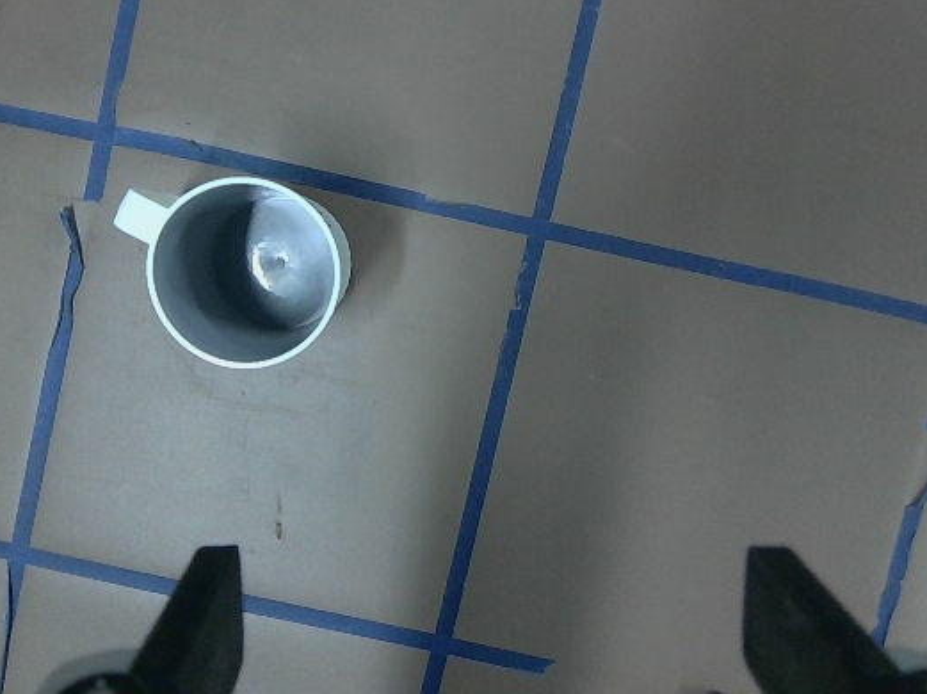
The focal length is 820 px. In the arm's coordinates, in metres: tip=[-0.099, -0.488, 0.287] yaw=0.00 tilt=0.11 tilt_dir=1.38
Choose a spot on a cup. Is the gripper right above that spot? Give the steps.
Cup: pixel (246, 262)
Where the gripper would land: (440, 370)
Error right in the picture ≈ -0.104 m
Error up in the picture ≈ 0.062 m
Picture right, in the arm's axes = (cos(yaw), sin(yaw)) = (cos(0.00), sin(0.00)) = (1.000, 0.000)
Picture up, in the arm's axes = (-sin(yaw), cos(yaw)) = (0.000, 1.000)
Move = error right · picture right + error up · picture up = -0.104 · (1.000, 0.000) + 0.062 · (0.000, 1.000) = (-0.104, 0.062) m
New position = tip + move = (-0.099, -0.488) + (-0.104, 0.062) = (-0.203, -0.426) m
Length of the move = √((-0.104)² + 0.062²) = 0.121 m
Lined up (within 0.02 m)? 0.121 ≥ 0.02, so no
